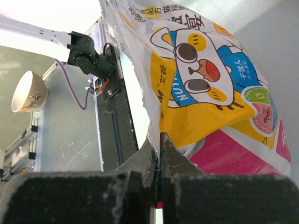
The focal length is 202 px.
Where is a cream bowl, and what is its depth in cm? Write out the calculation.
Pixel: (27, 93)
Endpoints: (23, 112), (38, 75)
Size in pixels = √((38 - 23)² + (112 - 75)²) = 40 px
Physical size ≈ 16.5 cm
Depth = focal length × physical size / size in pixels = 202 × 16.5 / 40 = 83.3 cm
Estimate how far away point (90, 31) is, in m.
0.809
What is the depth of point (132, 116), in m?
0.521
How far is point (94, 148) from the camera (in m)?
0.573
